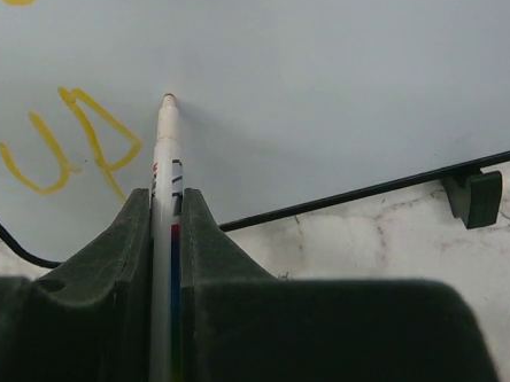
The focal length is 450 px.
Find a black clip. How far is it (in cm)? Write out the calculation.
Pixel: (473, 191)
Endpoints: (450, 205), (501, 192)
Apparent size = sqrt((501 - 450)**2 + (205 - 192)**2) = 53 px
True size ~ 2.4 cm
Distance = focal length * true size / apparent size = 450 * 2.4 / 53 = 20.4 cm
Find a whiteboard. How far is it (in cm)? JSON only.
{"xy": [342, 21], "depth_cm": 16.2}
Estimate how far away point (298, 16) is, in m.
0.162
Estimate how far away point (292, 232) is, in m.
0.240
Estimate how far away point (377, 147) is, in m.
0.197
